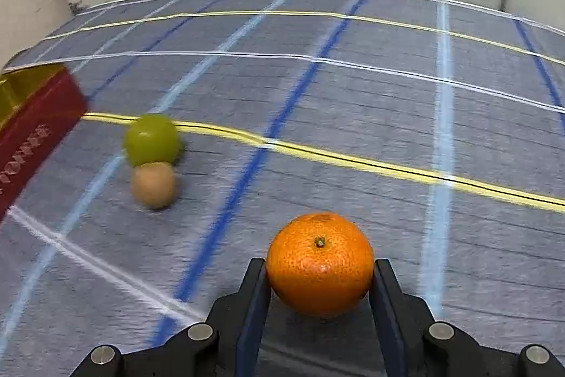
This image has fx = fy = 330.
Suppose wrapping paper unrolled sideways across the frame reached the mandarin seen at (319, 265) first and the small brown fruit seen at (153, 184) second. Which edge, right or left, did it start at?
right
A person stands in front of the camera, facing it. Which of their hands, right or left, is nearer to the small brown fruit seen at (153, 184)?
right
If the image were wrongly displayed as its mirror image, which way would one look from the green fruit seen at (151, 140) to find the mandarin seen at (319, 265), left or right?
left
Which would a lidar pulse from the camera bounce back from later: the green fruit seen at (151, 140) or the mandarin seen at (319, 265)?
the green fruit
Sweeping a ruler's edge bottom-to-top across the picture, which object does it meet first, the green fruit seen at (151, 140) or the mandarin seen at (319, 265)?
the mandarin
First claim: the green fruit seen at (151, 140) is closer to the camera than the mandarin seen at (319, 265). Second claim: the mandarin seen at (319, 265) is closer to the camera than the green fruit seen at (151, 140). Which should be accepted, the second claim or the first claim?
the second claim
